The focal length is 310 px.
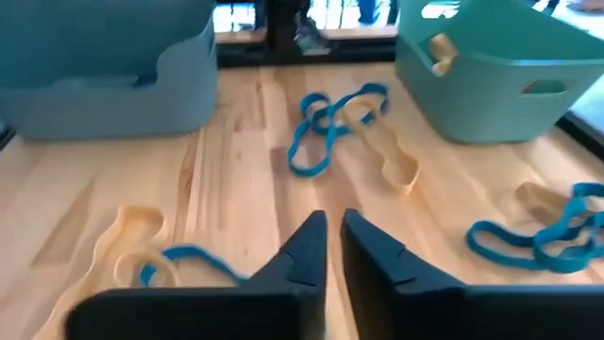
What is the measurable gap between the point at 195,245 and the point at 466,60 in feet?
1.061

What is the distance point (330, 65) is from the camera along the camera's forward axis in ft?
1.804

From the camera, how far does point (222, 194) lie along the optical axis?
32.2 cm

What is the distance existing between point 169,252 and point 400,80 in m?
0.435

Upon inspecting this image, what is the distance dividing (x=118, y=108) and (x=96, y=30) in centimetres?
18.5

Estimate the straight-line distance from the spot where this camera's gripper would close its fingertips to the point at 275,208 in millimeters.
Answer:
208

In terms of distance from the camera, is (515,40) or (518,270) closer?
(518,270)

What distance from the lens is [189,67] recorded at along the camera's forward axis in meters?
0.329

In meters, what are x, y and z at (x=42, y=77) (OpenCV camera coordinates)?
(-0.377, -0.130, 0.430)

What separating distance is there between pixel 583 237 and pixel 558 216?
0.089ft

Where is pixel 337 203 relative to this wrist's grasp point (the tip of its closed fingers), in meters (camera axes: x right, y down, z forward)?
(0.020, 0.016, 0.210)

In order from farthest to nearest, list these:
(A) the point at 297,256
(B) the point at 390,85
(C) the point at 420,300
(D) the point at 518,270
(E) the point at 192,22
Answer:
1. (B) the point at 390,85
2. (E) the point at 192,22
3. (D) the point at 518,270
4. (A) the point at 297,256
5. (C) the point at 420,300

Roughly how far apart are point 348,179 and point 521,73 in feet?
0.673

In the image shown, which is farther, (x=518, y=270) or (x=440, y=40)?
(x=440, y=40)

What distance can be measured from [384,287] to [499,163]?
1.248 ft

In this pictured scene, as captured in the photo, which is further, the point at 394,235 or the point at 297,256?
the point at 394,235

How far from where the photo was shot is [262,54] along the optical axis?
0.531m

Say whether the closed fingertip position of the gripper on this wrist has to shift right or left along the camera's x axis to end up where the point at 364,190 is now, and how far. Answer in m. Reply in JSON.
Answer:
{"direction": "right", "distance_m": 0.051}

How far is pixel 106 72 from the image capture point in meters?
0.473

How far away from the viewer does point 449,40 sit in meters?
0.540

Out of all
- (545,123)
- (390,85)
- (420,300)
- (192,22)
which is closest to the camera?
(420,300)

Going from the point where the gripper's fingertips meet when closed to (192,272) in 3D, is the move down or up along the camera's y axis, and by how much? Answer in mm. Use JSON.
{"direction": "down", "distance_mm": 68}

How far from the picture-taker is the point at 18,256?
0.860ft

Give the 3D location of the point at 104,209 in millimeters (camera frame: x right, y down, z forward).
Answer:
(-203, 39, 302)

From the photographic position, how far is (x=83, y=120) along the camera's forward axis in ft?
1.143

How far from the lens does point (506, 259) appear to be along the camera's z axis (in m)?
0.267

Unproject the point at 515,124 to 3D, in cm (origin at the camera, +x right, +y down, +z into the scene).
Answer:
(25.0, -5.5, 36.5)
